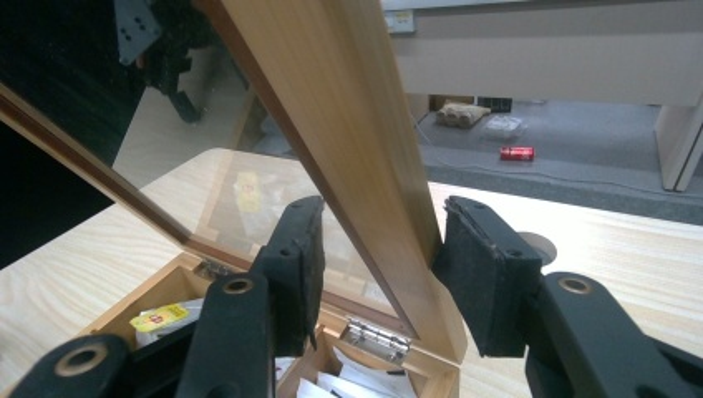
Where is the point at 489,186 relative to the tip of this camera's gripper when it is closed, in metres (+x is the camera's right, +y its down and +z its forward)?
(0.577, -0.059, 1.405)

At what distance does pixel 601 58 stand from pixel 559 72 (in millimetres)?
129

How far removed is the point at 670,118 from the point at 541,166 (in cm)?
51.9

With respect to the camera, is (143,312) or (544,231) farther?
(544,231)

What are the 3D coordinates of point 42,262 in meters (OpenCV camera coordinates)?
(-0.376, 0.078, 0.436)

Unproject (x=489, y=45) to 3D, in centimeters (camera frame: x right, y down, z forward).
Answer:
(53.9, -59.5, 139.1)

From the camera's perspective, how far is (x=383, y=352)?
0.196 meters

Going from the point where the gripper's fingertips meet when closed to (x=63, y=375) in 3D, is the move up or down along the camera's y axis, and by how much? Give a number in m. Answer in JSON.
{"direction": "down", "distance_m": 0.018}

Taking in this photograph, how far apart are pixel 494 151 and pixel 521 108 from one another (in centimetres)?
54.1

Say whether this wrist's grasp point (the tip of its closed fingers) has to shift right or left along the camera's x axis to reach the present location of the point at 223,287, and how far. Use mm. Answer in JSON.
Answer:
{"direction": "left", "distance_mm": 32}

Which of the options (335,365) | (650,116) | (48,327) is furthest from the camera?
(650,116)

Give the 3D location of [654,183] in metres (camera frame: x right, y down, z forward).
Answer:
(1.174, -0.061, 1.385)

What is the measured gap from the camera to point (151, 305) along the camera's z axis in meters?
0.264

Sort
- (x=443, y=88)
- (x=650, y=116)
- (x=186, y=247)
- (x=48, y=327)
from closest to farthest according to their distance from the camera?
(x=186, y=247)
(x=48, y=327)
(x=443, y=88)
(x=650, y=116)

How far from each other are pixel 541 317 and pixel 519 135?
198.3 cm

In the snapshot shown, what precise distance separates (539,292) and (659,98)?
62.36 inches

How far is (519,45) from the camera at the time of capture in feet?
4.398

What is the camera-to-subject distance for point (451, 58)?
4.896ft

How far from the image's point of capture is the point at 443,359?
186 mm

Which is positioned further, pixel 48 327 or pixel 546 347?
pixel 48 327

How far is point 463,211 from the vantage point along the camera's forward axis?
0.092 m

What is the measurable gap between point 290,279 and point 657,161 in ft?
6.323

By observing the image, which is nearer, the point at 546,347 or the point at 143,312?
the point at 546,347

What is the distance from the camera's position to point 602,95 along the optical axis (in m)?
1.301

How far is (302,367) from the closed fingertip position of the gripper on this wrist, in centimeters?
13.0

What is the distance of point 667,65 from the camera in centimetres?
117.0

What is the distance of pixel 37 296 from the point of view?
15.30 inches
